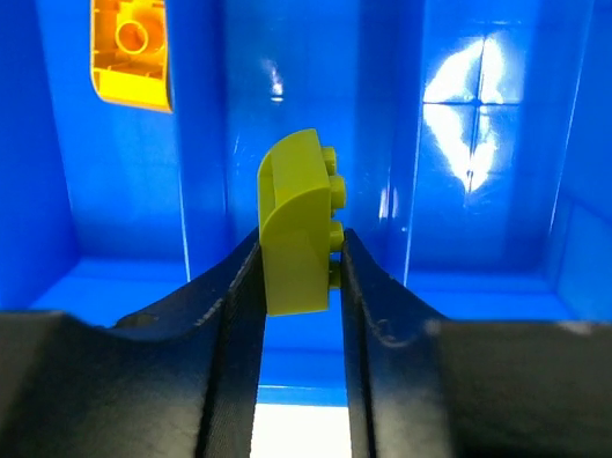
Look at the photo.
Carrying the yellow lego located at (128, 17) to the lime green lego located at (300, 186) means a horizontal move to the right in the frame.
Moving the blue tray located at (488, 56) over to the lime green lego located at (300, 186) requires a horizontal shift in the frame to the left.
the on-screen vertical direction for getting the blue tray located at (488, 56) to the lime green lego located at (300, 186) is down
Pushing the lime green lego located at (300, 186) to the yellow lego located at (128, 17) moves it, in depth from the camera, farther
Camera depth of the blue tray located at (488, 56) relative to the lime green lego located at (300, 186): farther.
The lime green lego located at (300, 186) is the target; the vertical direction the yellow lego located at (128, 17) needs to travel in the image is down.
